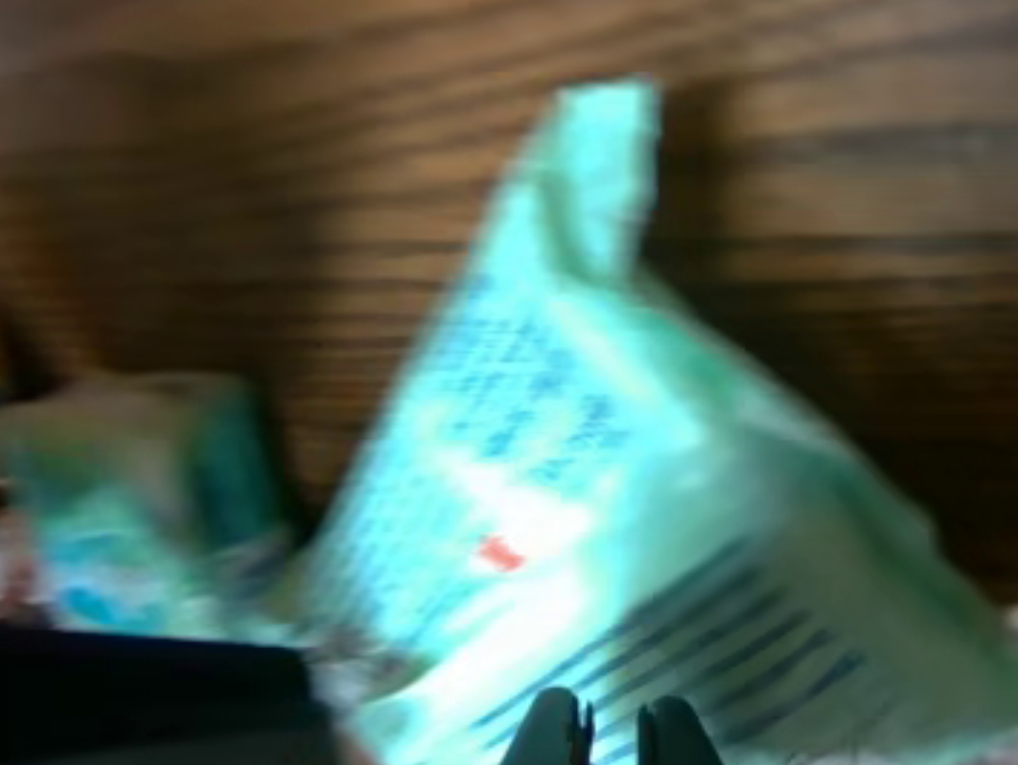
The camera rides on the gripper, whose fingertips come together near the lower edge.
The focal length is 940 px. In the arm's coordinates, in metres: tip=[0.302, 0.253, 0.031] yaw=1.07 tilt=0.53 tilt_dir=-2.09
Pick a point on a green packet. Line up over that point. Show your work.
Green packet: pixel (616, 533)
Where the gripper would land: (782, 569)
Gap right in the image ≈ -0.008 m
Gap up in the image ≈ 0.019 m
Image right, in the arm's axes = (cos(yaw), sin(yaw)) = (cos(1.07), sin(1.07)) = (0.480, 0.877)
Image up, in the arm's axes = (-sin(yaw), cos(yaw)) = (-0.877, 0.480)
Move = gap right · image right + gap up · image up = -0.008 · (0.480, 0.877) + 0.019 · (-0.877, 0.480) = (-0.021, 0.002) m
Goal = tip + move = (0.302, 0.253) + (-0.021, 0.002) = (0.281, 0.255) m
Distance to move = √((-0.021)² + 0.002²) = 0.021 m
Lined up already (within 0.02 m)? 0.021 ≥ 0.02, so no
